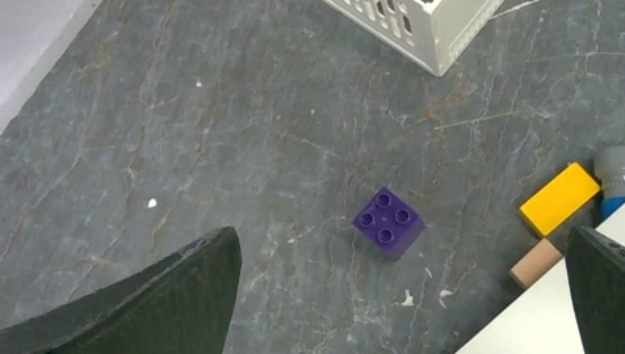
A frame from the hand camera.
Any idea how far the yellow brick at x=560, y=197 is from the small purple brick at x=389, y=222? In inches, please. Don't use digits.
four inches
The small purple brick at x=389, y=222 is how far from the camera? In inches, please. Don't use digits.
fourteen inches
Checking: how far is the wooden peg at x=536, y=264 from my camera right now? In inches, please. Don't use digits.
thirteen inches
Looking at this photo, what's the depth of the yellow brick at x=560, y=197? In inches, please. Don't use digits.
fourteen inches
What's the depth to point x=515, y=249? In inches, please. Don't use digits.
fourteen inches
